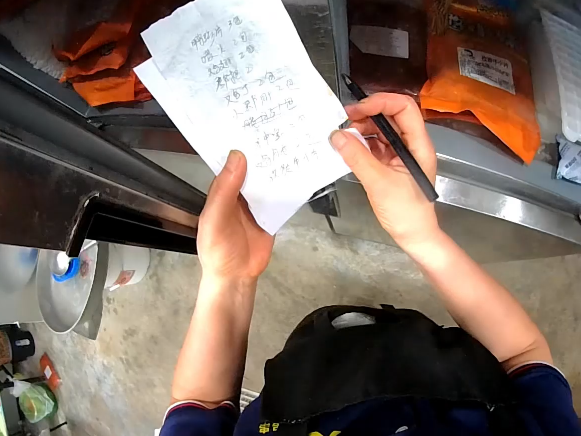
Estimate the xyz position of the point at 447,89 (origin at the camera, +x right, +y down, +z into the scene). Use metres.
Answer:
(0.227, -0.197, 0.383)

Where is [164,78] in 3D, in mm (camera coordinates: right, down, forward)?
(-98, -109, 206)

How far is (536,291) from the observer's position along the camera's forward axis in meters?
1.132

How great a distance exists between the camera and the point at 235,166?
0.682ft

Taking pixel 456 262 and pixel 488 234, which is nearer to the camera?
pixel 456 262

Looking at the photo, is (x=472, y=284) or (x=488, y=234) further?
(x=488, y=234)

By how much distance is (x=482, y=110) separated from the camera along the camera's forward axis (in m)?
0.370

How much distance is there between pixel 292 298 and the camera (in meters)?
1.378

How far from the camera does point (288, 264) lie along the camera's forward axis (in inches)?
54.65

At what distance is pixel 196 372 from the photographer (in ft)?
0.899

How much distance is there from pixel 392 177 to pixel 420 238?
0.056 metres

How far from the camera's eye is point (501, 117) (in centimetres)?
36.3

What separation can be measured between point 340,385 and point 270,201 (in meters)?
0.162

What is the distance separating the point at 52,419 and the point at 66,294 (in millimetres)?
1622

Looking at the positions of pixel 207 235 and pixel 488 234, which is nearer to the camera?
pixel 207 235

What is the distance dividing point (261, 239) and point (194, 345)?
0.125 m

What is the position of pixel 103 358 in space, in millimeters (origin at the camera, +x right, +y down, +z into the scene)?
(-1236, 868, 1571)

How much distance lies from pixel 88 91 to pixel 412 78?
2.018 ft

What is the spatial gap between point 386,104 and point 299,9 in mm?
112

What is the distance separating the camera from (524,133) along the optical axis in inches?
14.05

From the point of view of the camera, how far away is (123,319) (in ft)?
5.017
